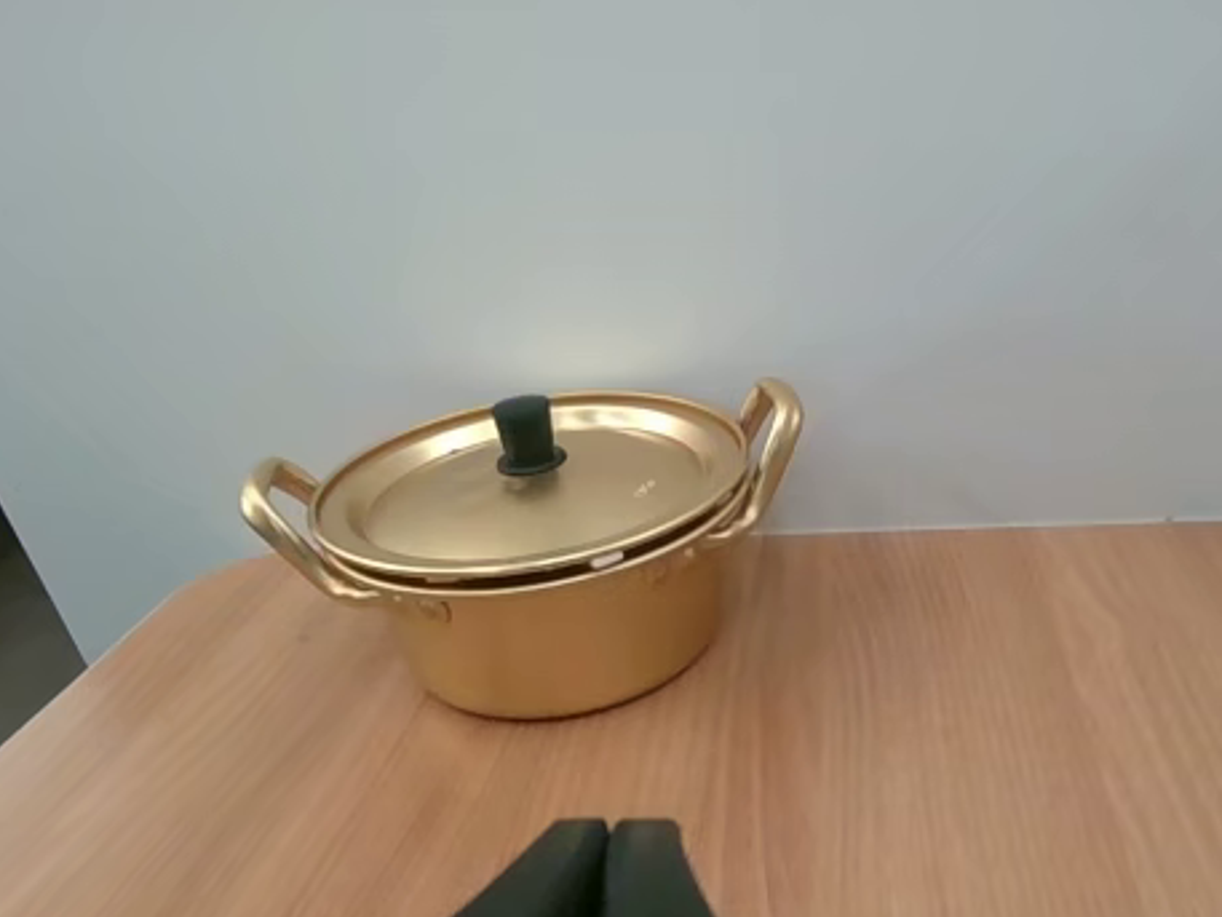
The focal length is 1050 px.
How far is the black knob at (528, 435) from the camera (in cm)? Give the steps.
Real size ≈ 3.0 cm
Edges: (527, 396), (531, 476)
Size in the image = √((531 − 527)² + (476 − 396)²) = 80 px
Depth = focal length × real size ÷ size in the image = 1050 × 3.0 ÷ 80 = 39.4 cm
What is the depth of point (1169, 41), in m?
0.378
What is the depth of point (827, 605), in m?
0.439
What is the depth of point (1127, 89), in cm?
38.8
